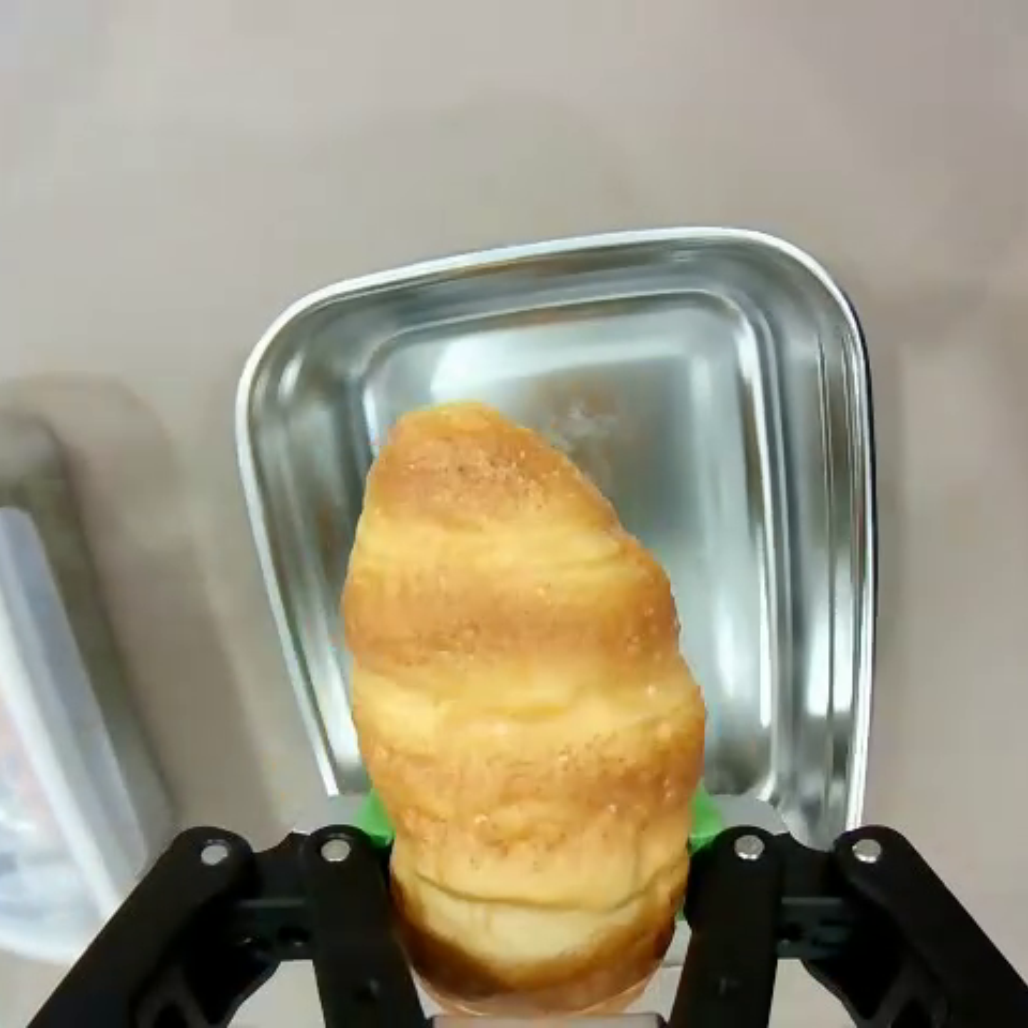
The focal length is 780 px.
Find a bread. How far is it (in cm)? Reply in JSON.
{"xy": [530, 712], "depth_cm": 9.2}
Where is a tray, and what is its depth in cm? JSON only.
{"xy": [688, 358], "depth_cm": 19.2}
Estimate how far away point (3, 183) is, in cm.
19.2
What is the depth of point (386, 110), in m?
0.18
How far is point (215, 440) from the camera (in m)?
0.21
